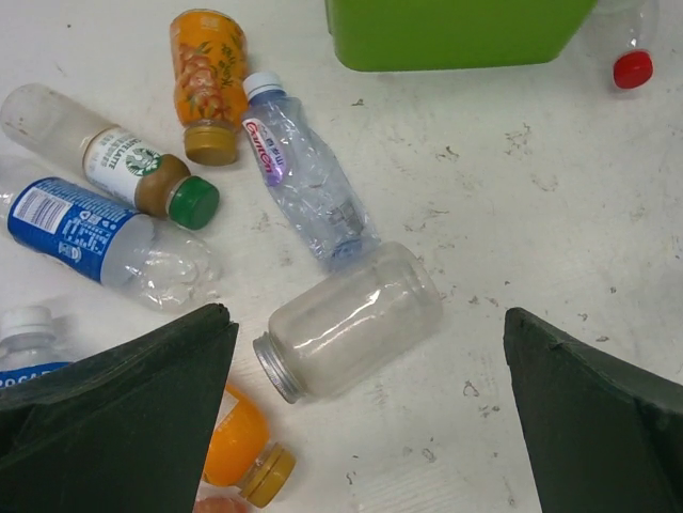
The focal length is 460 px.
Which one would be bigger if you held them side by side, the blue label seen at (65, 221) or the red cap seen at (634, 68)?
the blue label
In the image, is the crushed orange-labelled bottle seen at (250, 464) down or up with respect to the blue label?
down
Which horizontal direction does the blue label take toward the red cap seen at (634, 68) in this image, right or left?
right
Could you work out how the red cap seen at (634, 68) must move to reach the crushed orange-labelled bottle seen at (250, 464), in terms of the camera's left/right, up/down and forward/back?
31.3 centimeters left, 30.6 centimeters down, 10.4 centimeters back
